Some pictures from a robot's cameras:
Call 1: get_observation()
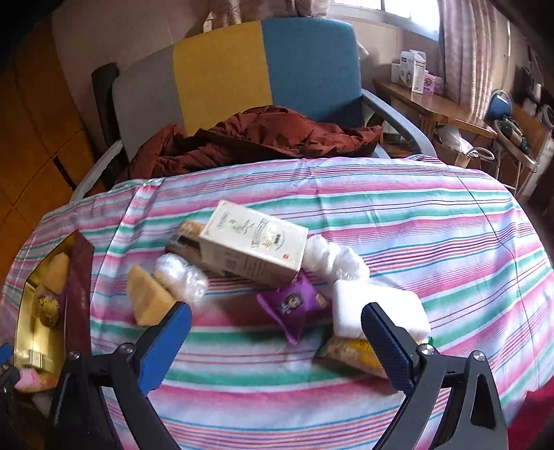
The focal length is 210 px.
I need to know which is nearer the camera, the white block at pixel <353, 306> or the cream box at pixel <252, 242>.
white block
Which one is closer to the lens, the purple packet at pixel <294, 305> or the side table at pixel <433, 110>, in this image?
purple packet
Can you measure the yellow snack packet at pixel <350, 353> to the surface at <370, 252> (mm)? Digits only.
129
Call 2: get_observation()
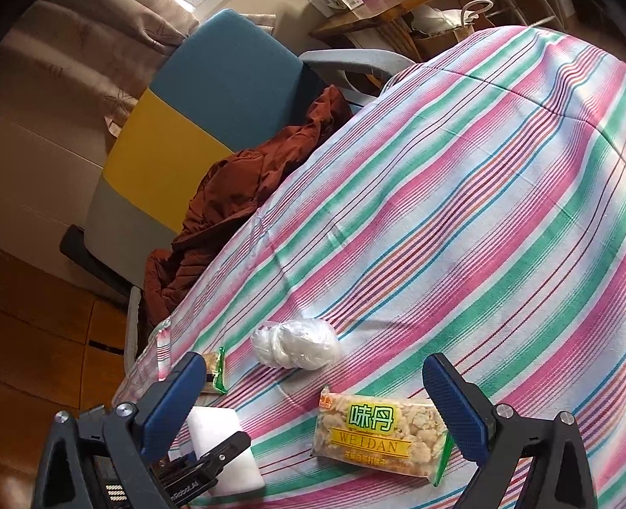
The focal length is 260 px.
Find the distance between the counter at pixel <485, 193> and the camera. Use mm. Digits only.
169
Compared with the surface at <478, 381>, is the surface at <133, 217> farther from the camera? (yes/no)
yes
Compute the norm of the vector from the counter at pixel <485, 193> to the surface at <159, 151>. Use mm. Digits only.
914
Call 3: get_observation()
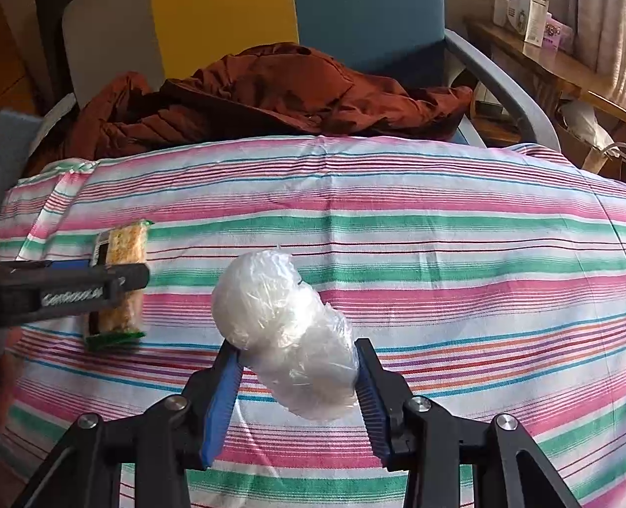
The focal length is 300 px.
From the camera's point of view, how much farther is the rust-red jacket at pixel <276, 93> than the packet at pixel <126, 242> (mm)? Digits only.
148
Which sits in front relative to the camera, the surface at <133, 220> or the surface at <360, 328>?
surface at <360, 328>
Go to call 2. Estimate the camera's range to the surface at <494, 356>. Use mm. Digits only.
123
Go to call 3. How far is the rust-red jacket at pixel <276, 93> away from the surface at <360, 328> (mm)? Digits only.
322
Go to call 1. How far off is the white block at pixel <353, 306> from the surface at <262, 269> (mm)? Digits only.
91
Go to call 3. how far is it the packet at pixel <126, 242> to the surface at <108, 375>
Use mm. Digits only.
107
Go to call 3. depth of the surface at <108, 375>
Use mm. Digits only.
165
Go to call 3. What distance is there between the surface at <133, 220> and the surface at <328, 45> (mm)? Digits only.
653
